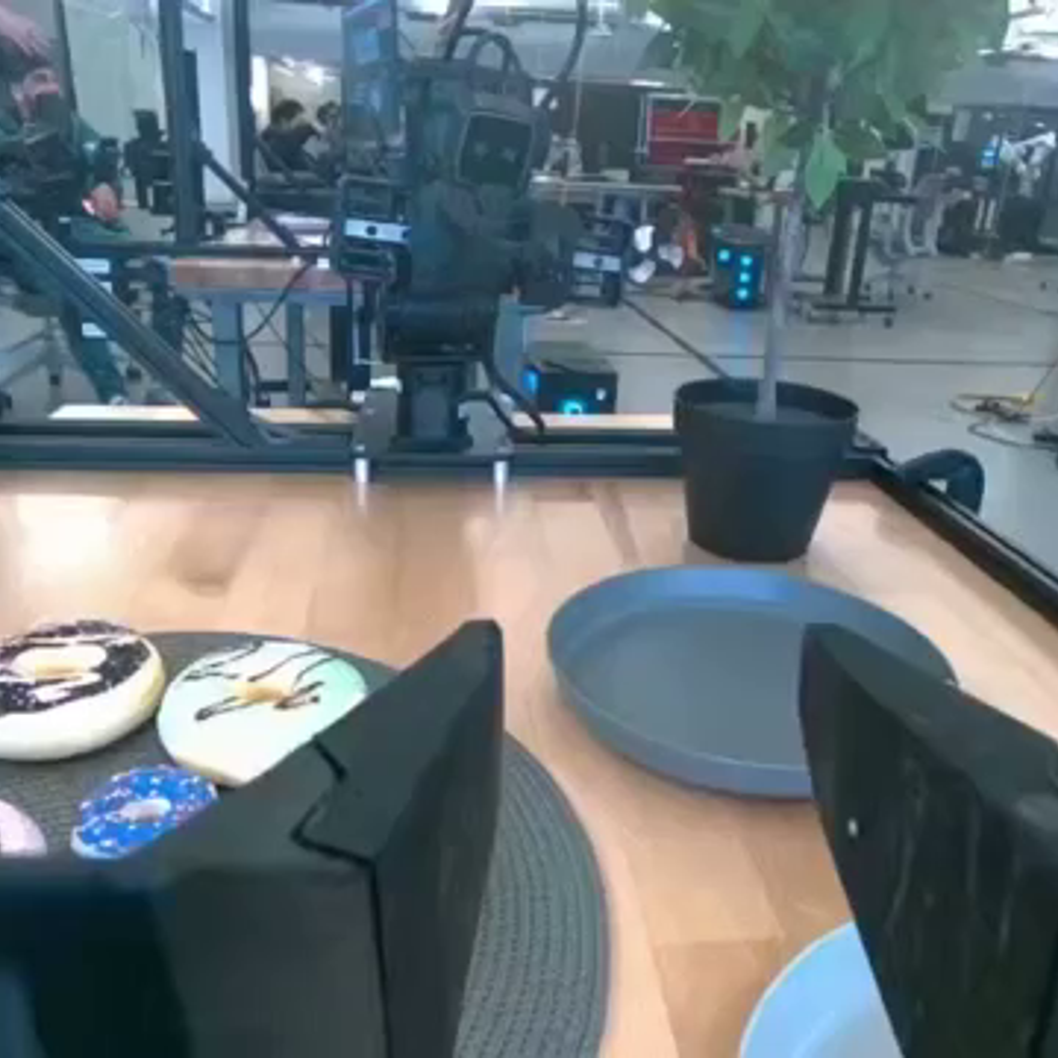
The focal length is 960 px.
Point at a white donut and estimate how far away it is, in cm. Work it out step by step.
Location: (268, 692)
Edges: (174, 757), (325, 649)
Span in pixels = sqrt((325 - 174)**2 + (757 - 649)**2) = 186 px
Actual span ~ 8.1 cm
Depth = focal length * actual span / span in pixels = 960 * 8.1 / 186 = 41.8 cm
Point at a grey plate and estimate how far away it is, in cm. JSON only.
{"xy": [674, 642], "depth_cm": 50.1}
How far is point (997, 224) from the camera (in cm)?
469.4
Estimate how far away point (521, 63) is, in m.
0.60
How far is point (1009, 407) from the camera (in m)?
4.45
